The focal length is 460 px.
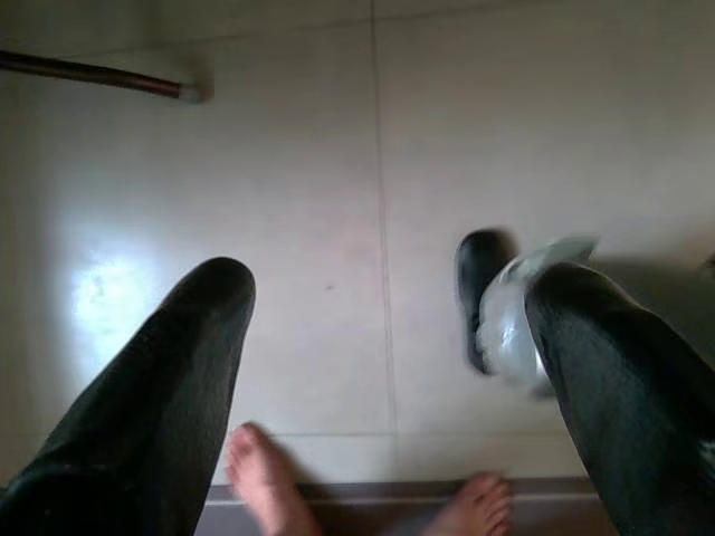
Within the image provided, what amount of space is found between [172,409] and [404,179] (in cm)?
57.9

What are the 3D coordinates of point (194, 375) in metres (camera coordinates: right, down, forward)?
(-0.025, 0.016, 0.068)

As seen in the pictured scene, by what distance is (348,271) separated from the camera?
63.9cm

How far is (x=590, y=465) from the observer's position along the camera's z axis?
8.2cm

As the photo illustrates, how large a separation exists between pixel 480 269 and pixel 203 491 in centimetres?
57.5

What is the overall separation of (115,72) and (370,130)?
32.9 cm

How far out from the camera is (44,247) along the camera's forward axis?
0.721 m

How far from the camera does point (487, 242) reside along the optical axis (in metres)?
0.612

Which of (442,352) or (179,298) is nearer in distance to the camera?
(179,298)

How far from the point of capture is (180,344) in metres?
0.068

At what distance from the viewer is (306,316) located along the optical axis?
2.141 ft

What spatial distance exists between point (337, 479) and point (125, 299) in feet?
1.392

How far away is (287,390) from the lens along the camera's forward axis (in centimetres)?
66.9

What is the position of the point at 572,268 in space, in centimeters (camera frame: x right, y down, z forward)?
(4.5, 0.0, 9.6)

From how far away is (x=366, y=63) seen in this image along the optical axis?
0.607 meters

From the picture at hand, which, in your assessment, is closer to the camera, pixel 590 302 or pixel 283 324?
pixel 590 302

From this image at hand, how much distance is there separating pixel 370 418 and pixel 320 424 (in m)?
0.076

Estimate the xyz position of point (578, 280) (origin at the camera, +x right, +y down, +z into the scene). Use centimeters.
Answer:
(4.3, 0.3, 8.9)

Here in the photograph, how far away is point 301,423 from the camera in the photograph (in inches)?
26.46

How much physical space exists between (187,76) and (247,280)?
678 mm
